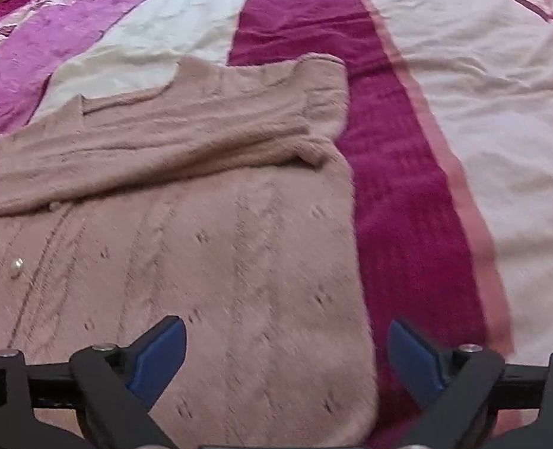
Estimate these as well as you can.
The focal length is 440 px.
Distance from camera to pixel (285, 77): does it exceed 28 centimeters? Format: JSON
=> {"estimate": true}
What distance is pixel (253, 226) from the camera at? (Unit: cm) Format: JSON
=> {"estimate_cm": 25.0}
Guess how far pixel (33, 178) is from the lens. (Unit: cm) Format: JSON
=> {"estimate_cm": 34.9}
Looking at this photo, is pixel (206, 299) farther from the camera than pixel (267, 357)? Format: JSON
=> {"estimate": true}
